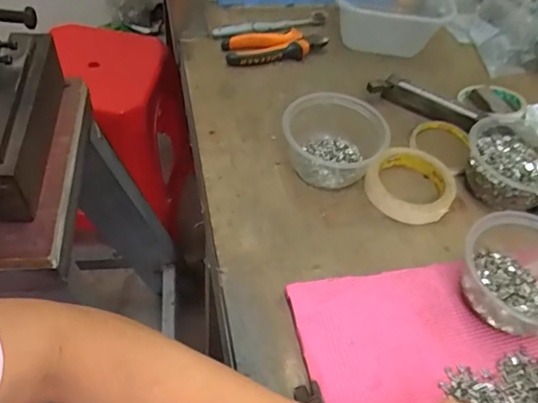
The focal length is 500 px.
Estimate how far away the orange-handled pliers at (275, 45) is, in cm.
69.7
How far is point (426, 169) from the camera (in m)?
0.544
